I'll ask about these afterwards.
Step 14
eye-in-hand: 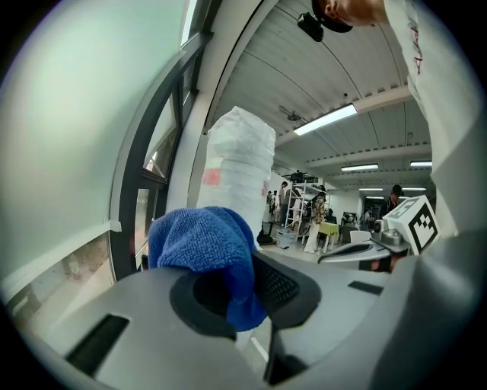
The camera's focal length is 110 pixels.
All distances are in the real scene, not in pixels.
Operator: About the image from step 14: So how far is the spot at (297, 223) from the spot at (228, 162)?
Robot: 3.96m.
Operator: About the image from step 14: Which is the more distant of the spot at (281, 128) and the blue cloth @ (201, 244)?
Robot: The spot at (281, 128).
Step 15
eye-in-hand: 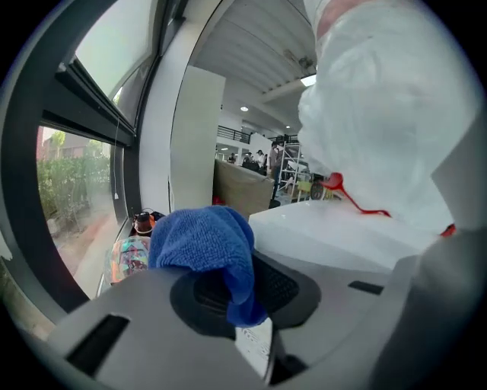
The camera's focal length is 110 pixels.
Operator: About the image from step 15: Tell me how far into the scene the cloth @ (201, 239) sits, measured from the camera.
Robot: 0.07m.
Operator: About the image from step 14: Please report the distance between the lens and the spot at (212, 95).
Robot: 1.48m.
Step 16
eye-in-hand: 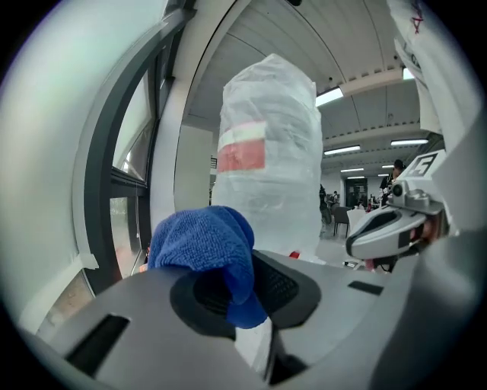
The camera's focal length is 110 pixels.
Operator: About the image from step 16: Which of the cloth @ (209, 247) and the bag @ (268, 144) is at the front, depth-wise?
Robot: The cloth.
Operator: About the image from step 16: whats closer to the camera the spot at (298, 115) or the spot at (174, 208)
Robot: The spot at (298, 115).
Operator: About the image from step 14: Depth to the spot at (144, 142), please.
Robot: 0.46m.
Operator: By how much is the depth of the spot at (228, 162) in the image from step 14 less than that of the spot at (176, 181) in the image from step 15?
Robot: 0.56m.
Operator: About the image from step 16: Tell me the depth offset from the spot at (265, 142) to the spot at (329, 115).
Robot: 1.77m.
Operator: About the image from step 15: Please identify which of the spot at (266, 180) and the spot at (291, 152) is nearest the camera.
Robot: The spot at (266, 180).
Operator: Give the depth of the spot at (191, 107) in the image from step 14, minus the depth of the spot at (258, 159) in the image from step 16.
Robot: 1.19m.
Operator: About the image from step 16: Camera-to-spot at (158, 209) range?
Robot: 1.04m.
